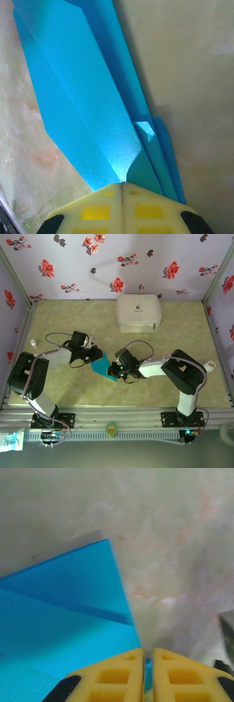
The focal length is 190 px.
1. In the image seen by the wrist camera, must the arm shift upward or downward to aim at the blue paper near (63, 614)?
up
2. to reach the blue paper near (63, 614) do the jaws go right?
no
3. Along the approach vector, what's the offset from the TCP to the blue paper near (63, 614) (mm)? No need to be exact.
10mm
